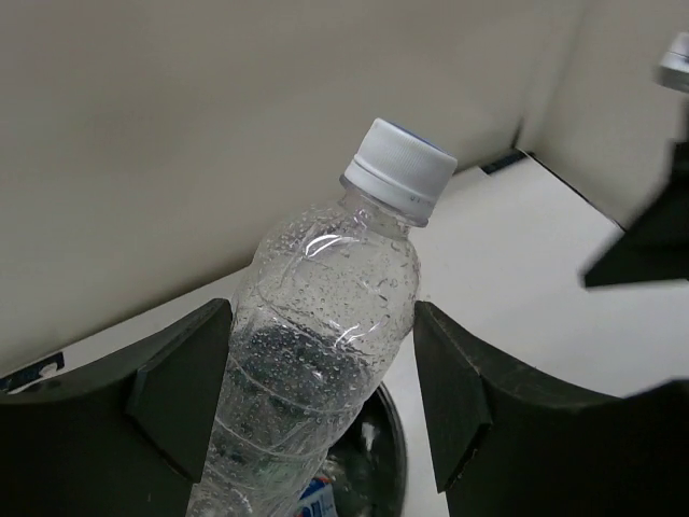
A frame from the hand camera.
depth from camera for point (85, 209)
Close to 54.9 centimeters.
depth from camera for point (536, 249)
Close to 76.8 centimeters.
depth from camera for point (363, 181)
Close to 14.1 centimeters.
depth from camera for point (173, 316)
Close to 73.7 centimeters.
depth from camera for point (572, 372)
Close to 63.2 centimeters.
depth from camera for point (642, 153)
Close to 73.4 centimeters.
